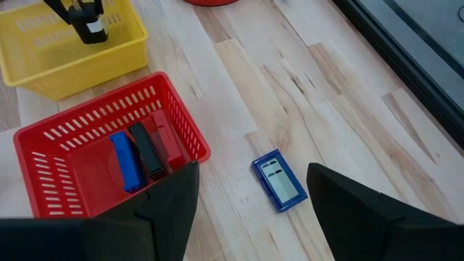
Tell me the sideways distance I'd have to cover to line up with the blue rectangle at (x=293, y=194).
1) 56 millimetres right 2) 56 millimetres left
1)
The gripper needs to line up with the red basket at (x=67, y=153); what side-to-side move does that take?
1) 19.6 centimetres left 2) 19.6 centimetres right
1)
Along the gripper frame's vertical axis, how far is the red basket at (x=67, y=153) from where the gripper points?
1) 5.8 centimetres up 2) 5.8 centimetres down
2)
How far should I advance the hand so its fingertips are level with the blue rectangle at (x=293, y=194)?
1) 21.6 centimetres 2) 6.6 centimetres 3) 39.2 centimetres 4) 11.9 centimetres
4)
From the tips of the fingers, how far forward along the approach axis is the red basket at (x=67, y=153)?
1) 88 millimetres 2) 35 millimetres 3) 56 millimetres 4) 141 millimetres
4)
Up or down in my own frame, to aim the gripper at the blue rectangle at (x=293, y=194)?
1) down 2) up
1)
